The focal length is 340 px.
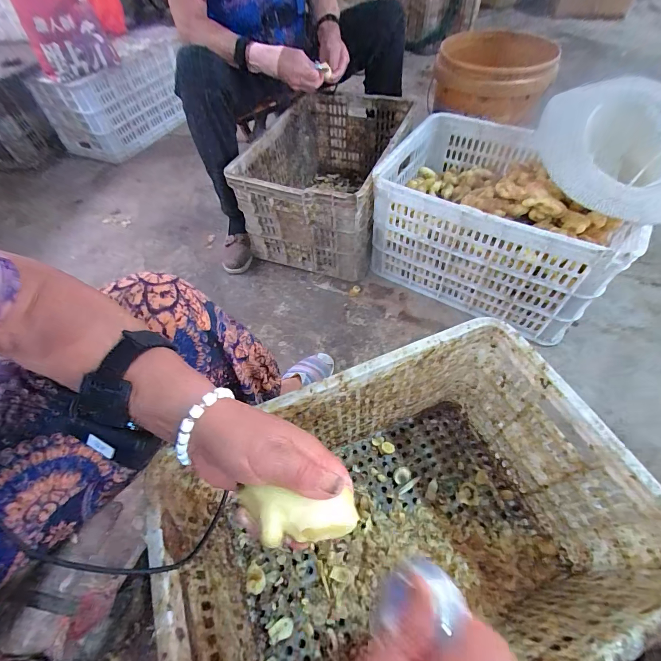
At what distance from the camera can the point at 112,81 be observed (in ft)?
4.09

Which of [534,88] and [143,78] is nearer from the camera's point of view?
[534,88]

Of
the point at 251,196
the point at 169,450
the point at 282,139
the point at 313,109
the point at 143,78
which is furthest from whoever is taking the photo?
the point at 143,78

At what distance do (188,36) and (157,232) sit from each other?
55.0 cm

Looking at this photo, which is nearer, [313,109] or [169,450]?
[169,450]

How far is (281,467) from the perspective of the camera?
228 mm

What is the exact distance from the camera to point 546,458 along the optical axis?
1.666 ft

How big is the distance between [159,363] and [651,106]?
0.95 m

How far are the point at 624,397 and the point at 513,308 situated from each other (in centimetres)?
28.5

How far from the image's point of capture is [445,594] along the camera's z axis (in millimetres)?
192

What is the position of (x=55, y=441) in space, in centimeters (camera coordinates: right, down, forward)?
(-26.9, 10.8, 33.4)

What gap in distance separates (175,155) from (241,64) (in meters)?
0.69

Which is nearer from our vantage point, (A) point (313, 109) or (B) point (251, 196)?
(B) point (251, 196)

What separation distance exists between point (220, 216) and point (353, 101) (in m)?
0.54

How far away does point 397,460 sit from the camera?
0.66 metres

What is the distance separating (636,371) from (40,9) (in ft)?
6.24

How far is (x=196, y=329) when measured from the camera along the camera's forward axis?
36.5 cm

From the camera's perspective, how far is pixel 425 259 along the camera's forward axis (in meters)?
0.83

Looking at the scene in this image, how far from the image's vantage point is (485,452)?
2.154 ft

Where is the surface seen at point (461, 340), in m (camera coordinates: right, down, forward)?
(0.197, 0.014, 0.516)

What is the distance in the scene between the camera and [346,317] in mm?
884

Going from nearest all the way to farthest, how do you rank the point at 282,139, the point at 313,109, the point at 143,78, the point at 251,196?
the point at 251,196 < the point at 282,139 < the point at 313,109 < the point at 143,78

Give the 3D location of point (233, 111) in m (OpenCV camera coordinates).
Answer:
(-0.216, -0.486, 0.761)
